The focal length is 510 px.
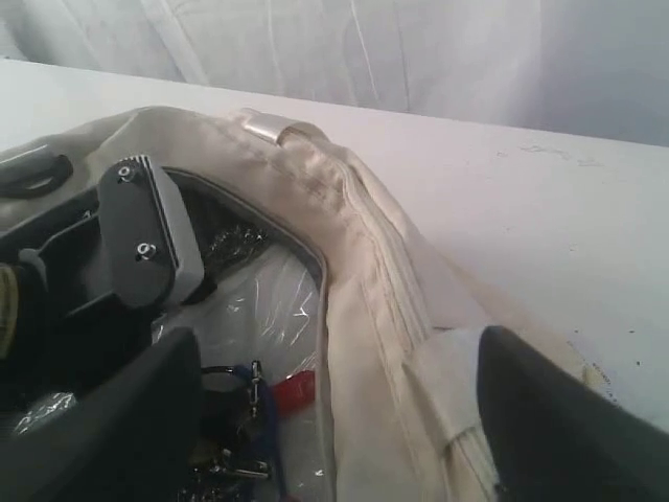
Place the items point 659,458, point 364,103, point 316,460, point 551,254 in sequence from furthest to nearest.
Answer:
point 364,103
point 551,254
point 316,460
point 659,458

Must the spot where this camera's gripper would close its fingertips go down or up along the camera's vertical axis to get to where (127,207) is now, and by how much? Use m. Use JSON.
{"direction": "up", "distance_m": 0.040}

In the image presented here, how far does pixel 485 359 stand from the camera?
115mm

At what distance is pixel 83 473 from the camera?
0.072 meters

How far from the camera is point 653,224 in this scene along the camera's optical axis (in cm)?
40.5

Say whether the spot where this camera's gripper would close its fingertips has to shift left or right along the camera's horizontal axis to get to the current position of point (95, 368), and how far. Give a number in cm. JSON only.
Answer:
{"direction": "left", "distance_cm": 9.6}

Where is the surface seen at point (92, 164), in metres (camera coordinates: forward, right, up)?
(0.330, -0.153, 0.041)

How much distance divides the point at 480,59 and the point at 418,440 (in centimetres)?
43.1

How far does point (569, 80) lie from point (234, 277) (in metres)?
0.365

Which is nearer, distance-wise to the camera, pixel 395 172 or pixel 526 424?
pixel 526 424

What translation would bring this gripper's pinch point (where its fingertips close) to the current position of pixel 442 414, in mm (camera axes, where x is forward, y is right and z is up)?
(72, 41, -37)

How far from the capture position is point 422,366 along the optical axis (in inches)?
8.19

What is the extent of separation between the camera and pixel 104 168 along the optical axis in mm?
330

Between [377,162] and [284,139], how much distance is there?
20.7 centimetres

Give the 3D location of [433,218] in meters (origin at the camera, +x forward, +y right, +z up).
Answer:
(0.460, 0.089, 0.010)

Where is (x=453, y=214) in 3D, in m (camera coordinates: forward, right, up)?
(0.457, 0.106, 0.012)

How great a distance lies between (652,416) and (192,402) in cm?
30.6

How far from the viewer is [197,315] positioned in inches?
14.99

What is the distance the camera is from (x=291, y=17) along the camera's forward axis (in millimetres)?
630

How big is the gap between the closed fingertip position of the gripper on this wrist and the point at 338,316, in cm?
15.3

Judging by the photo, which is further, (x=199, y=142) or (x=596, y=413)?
(x=199, y=142)

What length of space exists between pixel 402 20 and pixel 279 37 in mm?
186

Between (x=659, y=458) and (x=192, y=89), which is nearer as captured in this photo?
(x=659, y=458)

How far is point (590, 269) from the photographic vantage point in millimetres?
392

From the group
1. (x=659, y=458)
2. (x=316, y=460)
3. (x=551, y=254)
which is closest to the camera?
(x=659, y=458)

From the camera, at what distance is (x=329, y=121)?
23.40 inches

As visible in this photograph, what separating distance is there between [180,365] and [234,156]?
247 millimetres
